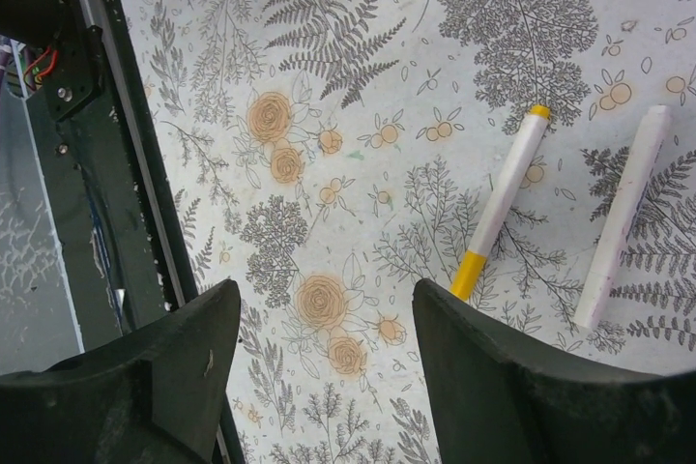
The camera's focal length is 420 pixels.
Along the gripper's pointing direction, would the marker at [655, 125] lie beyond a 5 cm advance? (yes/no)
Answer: yes
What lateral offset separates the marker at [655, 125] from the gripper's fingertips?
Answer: I'd say 17.1 cm right.
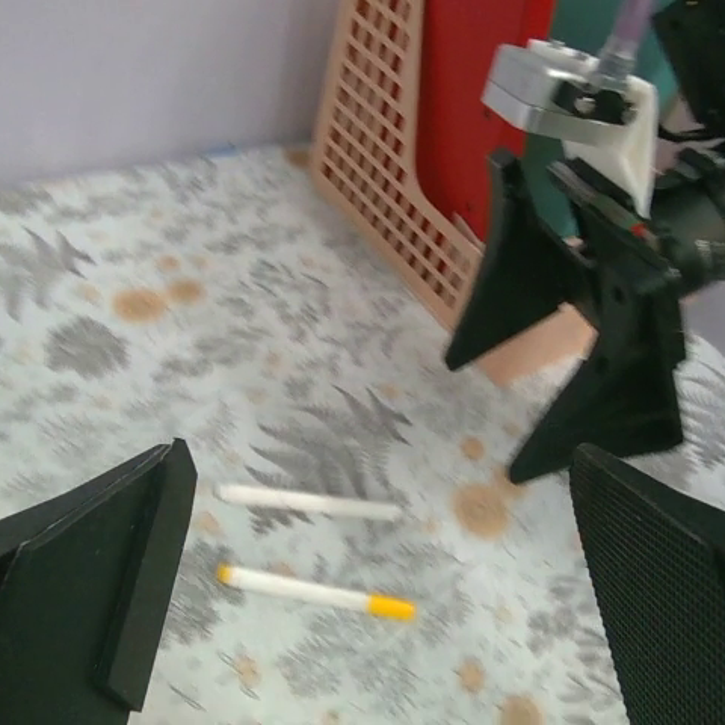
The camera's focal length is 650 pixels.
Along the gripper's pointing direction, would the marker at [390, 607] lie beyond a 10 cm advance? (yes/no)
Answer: no
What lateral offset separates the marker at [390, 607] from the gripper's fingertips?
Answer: I'd say 0.4 cm right.
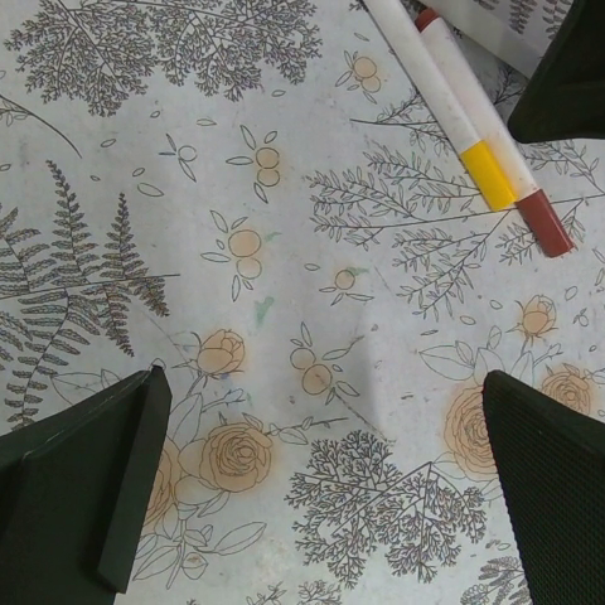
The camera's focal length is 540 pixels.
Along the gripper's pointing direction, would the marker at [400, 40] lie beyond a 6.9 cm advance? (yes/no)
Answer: yes
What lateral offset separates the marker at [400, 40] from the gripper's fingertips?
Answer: I'd say 3.3 cm right.
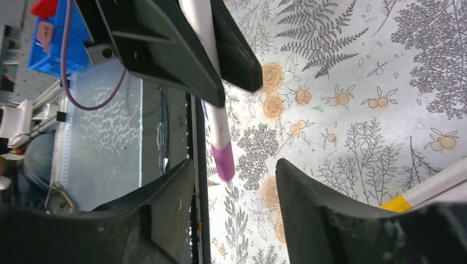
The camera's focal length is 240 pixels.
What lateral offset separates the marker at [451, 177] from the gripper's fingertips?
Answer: I'd say 17.4 cm right.
